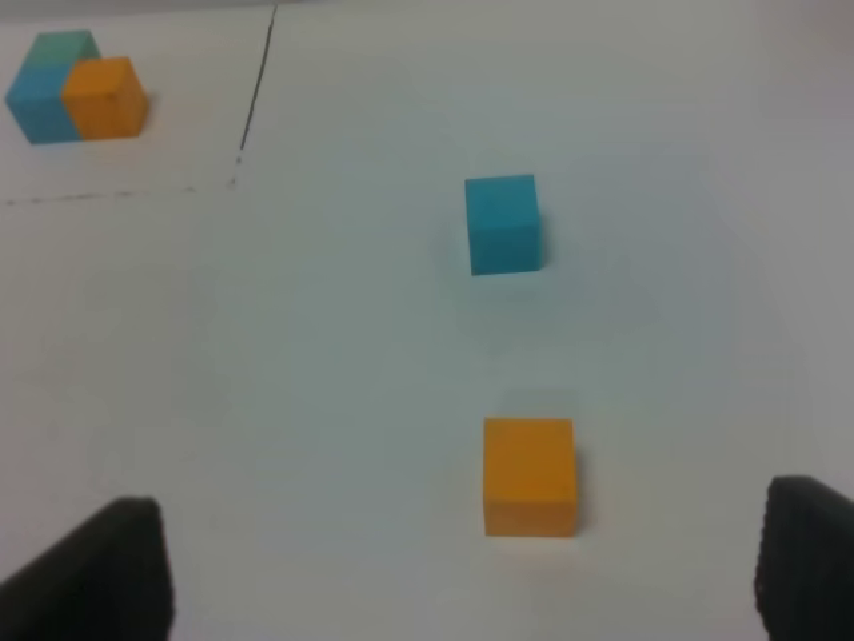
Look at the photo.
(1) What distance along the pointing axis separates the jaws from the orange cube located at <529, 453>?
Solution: Looks like 203 mm.
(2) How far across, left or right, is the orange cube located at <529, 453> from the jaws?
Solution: It's 47 mm right.
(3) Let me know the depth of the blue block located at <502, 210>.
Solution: Roughly 450 mm from the viewpoint.
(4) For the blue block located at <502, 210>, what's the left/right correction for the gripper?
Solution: Estimate: 48 mm right.
